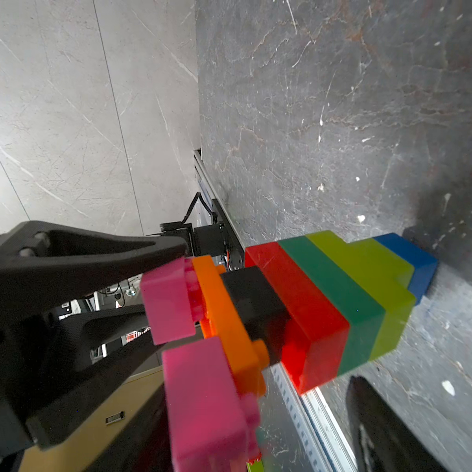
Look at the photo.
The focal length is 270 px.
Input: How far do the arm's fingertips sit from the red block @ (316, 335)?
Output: ~25 mm.
